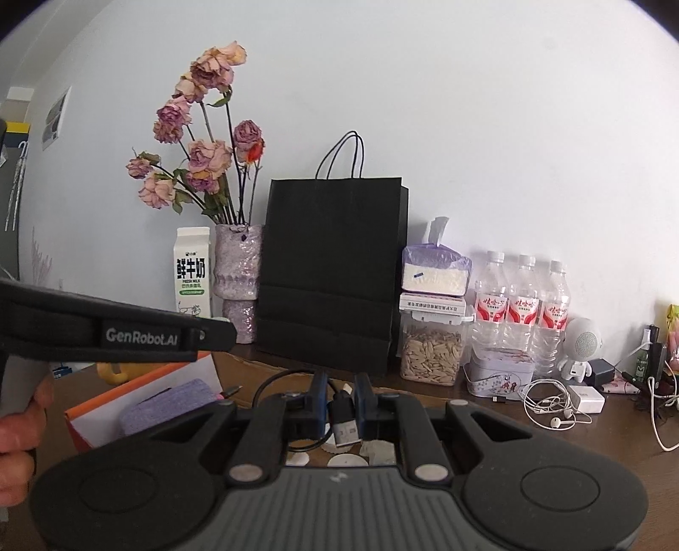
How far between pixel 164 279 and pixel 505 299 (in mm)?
876

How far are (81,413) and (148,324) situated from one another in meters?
0.222

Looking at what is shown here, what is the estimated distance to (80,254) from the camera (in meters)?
1.015

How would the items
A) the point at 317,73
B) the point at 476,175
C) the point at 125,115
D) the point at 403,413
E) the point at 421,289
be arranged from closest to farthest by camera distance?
the point at 403,413, the point at 421,289, the point at 476,175, the point at 317,73, the point at 125,115

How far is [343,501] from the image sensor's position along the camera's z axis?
0.048 m

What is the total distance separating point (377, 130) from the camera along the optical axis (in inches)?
22.19

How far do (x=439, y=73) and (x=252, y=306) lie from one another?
24.54 inches

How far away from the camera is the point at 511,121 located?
1.549 ft

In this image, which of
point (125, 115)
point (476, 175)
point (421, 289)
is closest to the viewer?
point (421, 289)

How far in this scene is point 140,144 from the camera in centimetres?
79.1

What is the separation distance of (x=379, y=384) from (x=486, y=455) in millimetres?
450

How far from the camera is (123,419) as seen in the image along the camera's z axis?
23.1cm

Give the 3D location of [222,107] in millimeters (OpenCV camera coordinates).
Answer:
(-309, -519, 663)

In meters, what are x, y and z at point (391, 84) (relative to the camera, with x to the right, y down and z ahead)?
(0.107, -0.462, 0.532)

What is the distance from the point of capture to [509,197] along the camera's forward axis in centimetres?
50.8

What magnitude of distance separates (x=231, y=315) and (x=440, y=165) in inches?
20.09

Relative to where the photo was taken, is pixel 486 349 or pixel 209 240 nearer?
pixel 486 349

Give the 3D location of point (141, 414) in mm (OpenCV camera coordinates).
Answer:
(-186, 102, 240)

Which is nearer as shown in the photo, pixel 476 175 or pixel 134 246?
pixel 476 175

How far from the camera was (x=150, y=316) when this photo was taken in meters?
0.097

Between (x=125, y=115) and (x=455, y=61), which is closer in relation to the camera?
(x=455, y=61)

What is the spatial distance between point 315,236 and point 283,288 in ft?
0.367

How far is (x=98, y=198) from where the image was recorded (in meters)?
0.914
